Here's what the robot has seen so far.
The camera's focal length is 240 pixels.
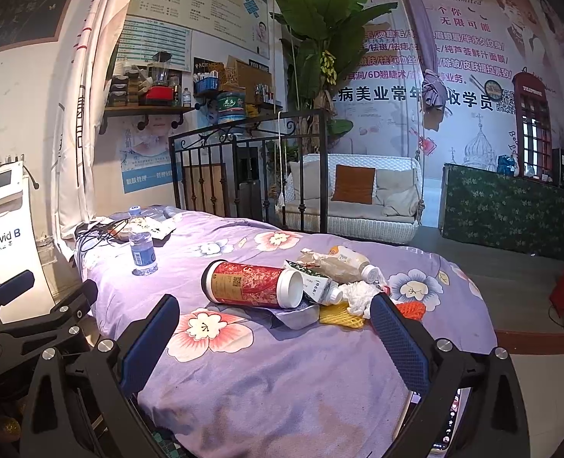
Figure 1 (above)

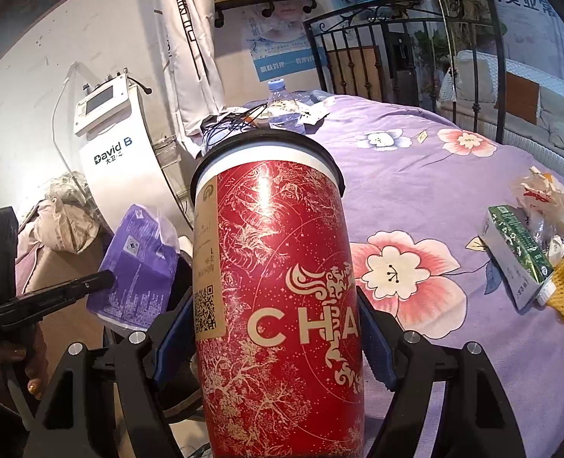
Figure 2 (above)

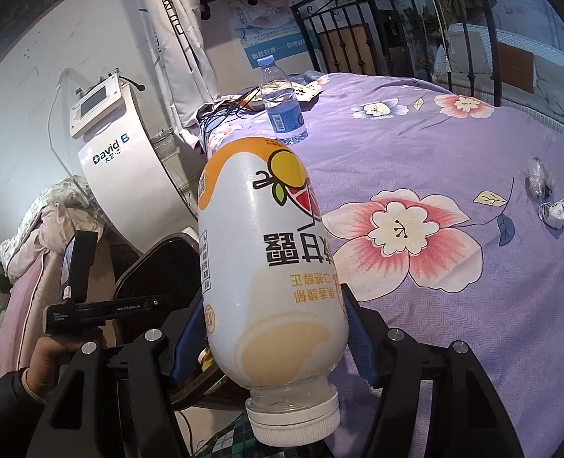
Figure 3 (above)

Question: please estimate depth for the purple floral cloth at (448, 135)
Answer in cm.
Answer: 30.7

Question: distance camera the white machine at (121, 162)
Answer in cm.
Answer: 80.3

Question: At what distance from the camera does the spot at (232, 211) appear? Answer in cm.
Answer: 9.1

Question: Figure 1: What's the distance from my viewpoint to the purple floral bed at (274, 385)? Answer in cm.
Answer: 25.3

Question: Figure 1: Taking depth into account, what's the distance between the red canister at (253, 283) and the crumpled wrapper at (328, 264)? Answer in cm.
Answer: 15.0

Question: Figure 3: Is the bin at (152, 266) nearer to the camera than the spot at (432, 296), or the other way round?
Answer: spot at (432, 296)

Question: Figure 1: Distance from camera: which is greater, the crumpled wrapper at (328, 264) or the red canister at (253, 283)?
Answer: crumpled wrapper

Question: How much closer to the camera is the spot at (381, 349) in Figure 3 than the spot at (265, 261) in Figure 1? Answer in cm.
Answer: 56.2

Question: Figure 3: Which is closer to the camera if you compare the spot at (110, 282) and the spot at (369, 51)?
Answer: spot at (369, 51)

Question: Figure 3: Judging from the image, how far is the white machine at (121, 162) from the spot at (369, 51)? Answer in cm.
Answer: 131.1

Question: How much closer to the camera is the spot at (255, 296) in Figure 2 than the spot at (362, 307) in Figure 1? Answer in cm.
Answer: 28.4

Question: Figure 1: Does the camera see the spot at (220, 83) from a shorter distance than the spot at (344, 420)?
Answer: no

